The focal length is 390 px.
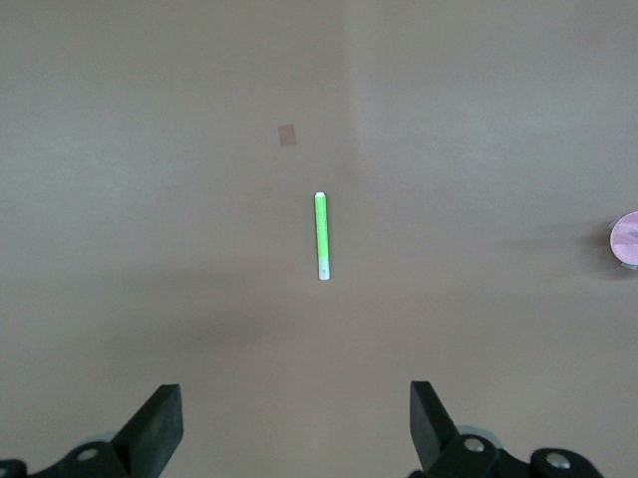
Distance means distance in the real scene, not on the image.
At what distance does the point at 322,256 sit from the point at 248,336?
0.573 feet

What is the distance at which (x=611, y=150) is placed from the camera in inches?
22.27

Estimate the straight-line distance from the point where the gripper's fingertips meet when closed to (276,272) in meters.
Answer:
0.44

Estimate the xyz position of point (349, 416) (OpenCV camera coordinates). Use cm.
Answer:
(4.4, 28.2, 62.6)

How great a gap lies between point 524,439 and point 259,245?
53.2 cm

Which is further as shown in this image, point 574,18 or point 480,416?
point 480,416

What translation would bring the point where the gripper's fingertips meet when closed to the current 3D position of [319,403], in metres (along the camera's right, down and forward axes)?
(0.006, 0.198, 0.460)

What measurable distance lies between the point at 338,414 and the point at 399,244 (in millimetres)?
294

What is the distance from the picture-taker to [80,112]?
0.58 metres

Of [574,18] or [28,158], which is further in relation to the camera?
[28,158]

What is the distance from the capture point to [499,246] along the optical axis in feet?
1.93

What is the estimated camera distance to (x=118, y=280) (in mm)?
608

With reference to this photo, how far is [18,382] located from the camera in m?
0.63

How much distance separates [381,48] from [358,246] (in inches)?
11.46

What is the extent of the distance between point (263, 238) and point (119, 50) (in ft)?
1.15

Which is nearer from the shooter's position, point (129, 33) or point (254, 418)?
point (129, 33)

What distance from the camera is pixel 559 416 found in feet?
2.02

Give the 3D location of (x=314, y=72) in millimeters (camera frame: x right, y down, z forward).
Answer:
(-11, -250, 562)

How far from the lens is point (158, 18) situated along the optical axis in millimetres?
557

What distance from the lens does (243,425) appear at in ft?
2.08

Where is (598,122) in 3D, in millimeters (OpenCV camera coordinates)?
(406, -177, 562)

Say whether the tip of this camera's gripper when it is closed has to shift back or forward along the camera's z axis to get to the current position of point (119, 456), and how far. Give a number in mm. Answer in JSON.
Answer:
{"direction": "back", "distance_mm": 55}

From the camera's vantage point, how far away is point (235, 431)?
634 millimetres

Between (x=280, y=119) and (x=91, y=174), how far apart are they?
0.30 meters

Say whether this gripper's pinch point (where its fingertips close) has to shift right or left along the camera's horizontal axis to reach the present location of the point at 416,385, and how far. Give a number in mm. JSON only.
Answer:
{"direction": "right", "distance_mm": 45}
